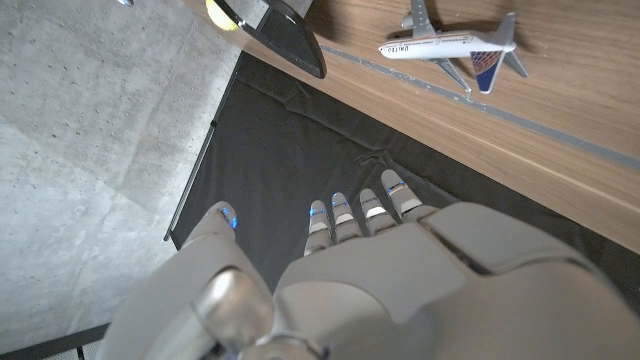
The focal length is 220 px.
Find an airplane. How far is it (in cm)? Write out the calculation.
Pixel: (451, 47)
Edges: (388, 40), (517, 57)
Apparent size = sqrt((517 - 388)^2 + (57 - 40)^2) = 130 px
Physical size ≈ 11.6 cm
Depth = focal length * physical size / apparent size = 220 * 11.6 / 130 = 19.6 cm
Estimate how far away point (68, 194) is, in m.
0.852
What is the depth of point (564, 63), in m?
0.158
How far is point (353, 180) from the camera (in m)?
0.597
